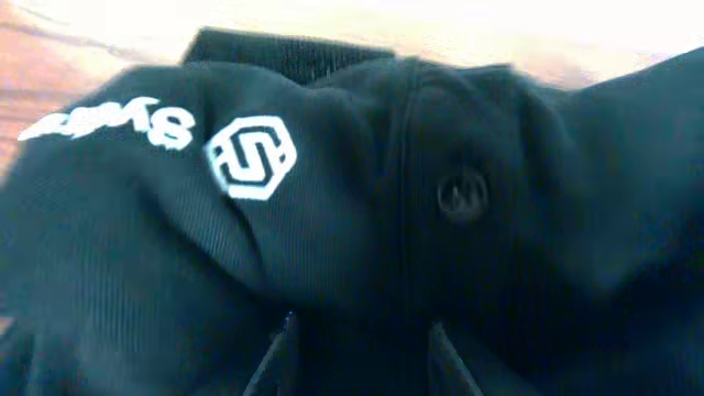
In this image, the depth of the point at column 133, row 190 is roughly 3.5 inches.
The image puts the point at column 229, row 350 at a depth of 3.2 inches.
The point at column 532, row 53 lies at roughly 9.3 inches from the camera.
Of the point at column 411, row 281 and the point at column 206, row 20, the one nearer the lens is the point at column 411, row 281.
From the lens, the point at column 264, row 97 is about 4.2 inches away.
